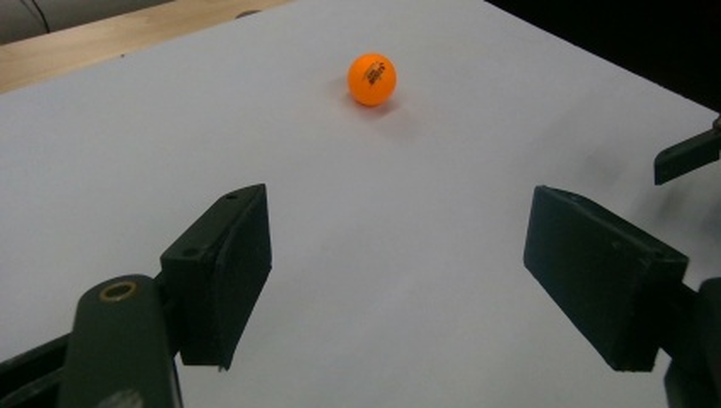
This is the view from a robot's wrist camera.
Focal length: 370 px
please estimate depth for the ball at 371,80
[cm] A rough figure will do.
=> 28 centimeters.
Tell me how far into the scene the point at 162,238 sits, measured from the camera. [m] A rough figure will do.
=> 0.22 meters.
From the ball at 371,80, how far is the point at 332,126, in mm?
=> 46 millimeters.
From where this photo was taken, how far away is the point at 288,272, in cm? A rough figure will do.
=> 21 centimeters.
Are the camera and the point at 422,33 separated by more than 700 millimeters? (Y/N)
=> N.
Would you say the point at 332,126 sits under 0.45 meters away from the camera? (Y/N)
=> Y.
